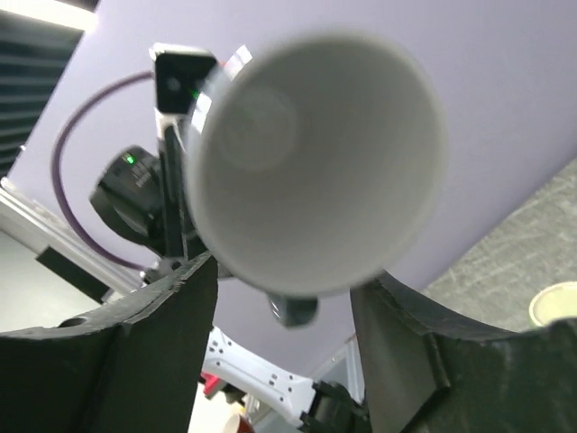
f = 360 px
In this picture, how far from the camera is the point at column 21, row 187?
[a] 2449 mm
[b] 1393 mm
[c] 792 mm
[c]
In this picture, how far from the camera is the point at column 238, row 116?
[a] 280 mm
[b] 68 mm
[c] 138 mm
[c]
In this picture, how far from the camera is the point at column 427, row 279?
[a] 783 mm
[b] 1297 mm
[a]
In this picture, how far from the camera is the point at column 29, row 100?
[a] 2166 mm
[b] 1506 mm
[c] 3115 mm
[a]
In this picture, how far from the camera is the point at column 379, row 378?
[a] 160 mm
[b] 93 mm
[b]
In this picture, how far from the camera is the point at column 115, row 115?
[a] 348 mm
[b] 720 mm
[b]
